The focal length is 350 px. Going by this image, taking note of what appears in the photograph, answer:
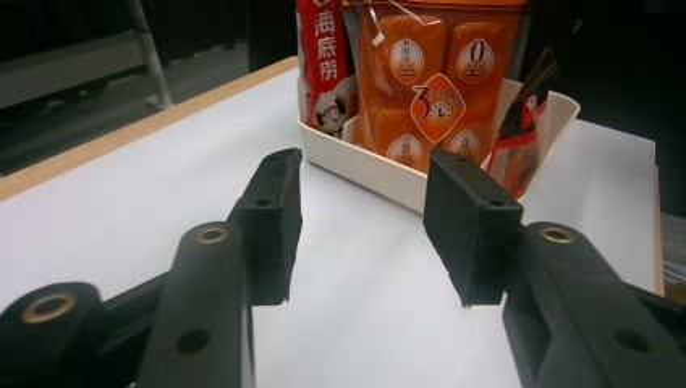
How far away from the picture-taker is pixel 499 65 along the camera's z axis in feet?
1.02

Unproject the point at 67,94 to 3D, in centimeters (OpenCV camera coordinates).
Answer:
(-140.8, -51.0, 177.7)

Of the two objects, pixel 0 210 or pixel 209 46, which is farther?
pixel 209 46

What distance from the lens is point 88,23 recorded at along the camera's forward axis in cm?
171.5

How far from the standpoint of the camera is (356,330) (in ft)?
0.78

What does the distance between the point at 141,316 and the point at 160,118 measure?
47.4 centimetres

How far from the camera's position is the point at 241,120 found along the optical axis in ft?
1.48

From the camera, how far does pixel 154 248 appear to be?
0.937 ft

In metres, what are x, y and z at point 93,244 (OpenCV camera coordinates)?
(-0.205, 0.041, 0.286)

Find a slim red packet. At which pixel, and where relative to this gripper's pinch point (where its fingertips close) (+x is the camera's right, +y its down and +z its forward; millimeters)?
(324,65), offset (-21, -111, 206)

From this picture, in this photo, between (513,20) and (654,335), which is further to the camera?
(513,20)

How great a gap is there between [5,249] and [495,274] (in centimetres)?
36.4

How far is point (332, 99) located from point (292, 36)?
4.094 ft

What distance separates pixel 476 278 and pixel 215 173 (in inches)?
12.79

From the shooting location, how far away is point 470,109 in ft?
1.06

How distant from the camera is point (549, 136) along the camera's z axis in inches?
12.80

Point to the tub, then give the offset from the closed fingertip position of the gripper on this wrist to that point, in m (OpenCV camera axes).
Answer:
[381, 173], offset (0.029, -0.014, 0.207)

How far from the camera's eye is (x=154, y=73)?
1646mm

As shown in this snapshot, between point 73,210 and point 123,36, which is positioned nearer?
point 73,210
